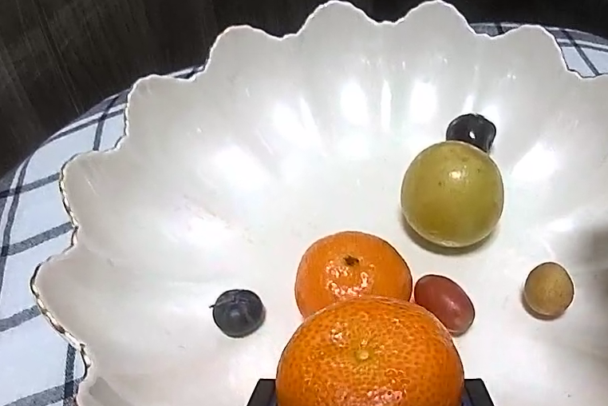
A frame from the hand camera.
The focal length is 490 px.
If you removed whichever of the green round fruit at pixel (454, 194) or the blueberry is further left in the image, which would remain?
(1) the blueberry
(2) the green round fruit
(2) the green round fruit
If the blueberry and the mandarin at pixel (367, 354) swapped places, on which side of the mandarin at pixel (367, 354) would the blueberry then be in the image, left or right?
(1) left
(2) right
(2) right
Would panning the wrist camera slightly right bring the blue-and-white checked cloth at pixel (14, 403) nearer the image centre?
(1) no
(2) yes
(1) no
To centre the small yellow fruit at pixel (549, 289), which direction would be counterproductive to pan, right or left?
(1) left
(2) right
(1) left
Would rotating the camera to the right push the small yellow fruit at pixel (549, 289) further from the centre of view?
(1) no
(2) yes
(1) no
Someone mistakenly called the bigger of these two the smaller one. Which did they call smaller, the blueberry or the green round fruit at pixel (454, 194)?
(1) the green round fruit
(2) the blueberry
(1) the green round fruit
